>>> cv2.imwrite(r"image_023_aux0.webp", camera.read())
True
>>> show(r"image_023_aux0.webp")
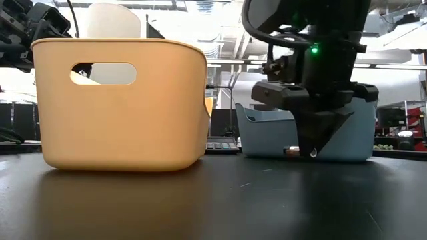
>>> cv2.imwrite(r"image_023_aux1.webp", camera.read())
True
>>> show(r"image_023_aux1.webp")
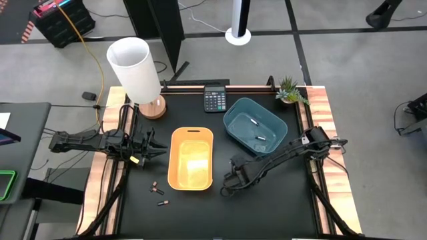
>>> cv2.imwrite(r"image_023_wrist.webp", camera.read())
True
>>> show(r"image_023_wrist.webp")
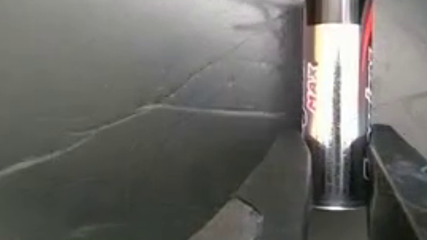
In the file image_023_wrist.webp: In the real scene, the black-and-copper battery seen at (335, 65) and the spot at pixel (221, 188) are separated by 0.041 metres, point to point.
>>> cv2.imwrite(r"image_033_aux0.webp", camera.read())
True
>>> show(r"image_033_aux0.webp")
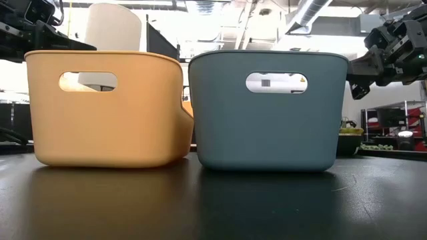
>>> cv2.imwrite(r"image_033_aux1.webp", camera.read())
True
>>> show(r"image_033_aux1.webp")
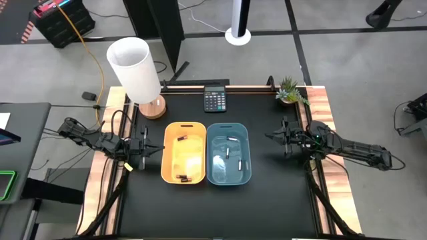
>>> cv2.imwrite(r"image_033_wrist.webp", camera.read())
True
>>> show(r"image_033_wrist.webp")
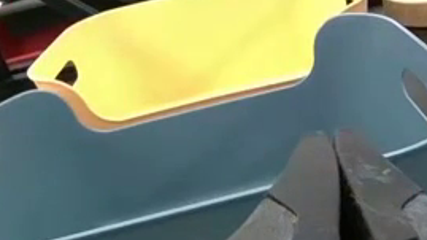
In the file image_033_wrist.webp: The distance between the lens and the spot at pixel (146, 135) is 0.362 metres.
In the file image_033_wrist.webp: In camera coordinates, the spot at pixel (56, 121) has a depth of 0.357 metres.
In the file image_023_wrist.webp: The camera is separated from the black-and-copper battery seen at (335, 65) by 0.103 metres.
